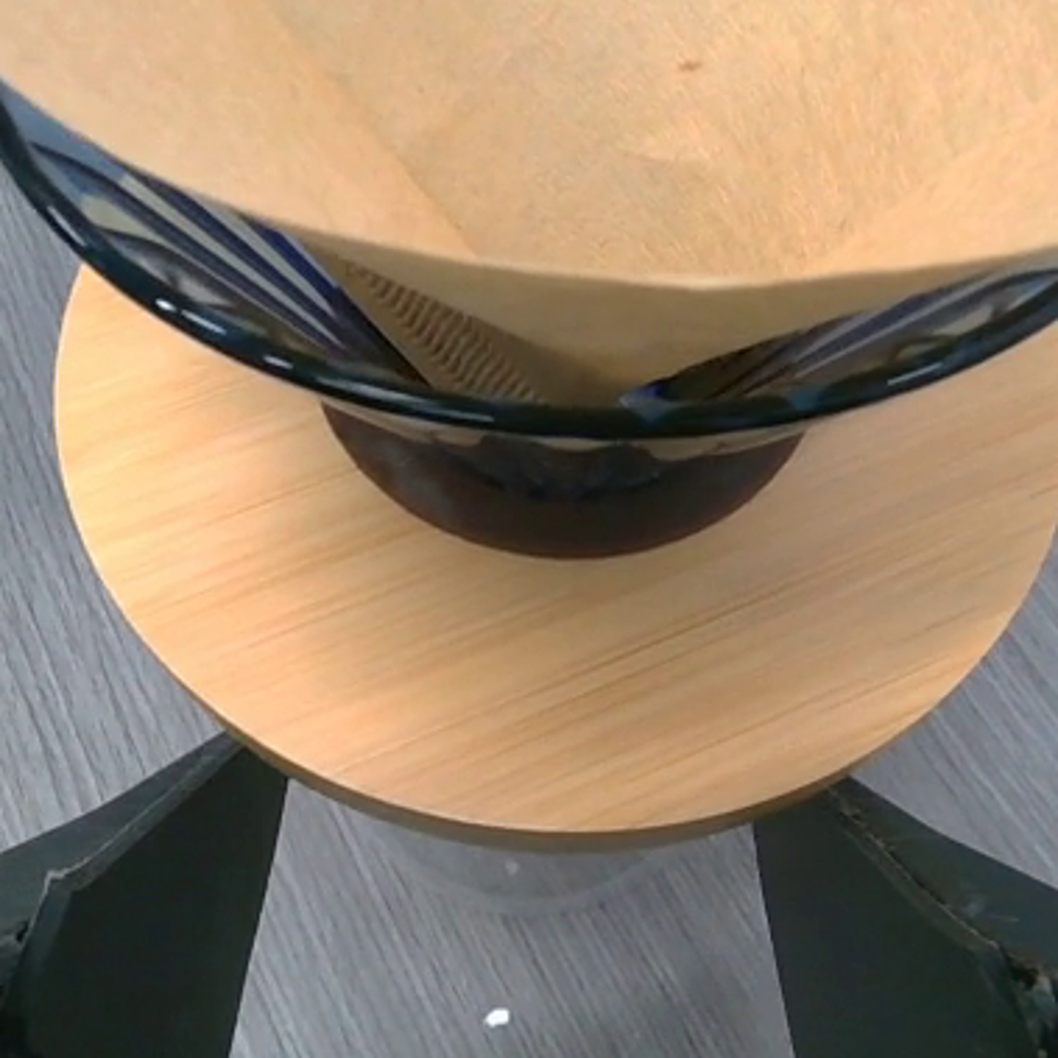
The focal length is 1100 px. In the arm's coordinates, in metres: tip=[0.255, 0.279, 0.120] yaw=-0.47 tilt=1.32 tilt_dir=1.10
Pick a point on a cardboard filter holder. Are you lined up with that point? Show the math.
Cardboard filter holder: pixel (618, 319)
Where the gripper would land, going straight down: (511, 764)
Offset right in the picture ≈ 0.007 m
Offset up in the picture ≈ -0.001 m
Picture right, in the arm's axes = (cos(yaw), sin(yaw)) = (cos(-0.47), sin(-0.47)) = (0.892, -0.453)
Picture up, in the arm's axes = (-sin(yaw), cos(yaw)) = (0.453, 0.892)
Move = offset right × picture right + offset up × picture up = 0.007 × (0.892, -0.453) + (-0.001) × (0.453, 0.892) = (0.006, -0.004) m
Goal = tip + move = (0.255, 0.279) + (0.006, -0.004) = (0.261, 0.275) m
Distance to move = √(0.006² + (-0.004)²) = 0.007 m
Lined up (within 0.02 m)? 0.007 < 0.02, so yes
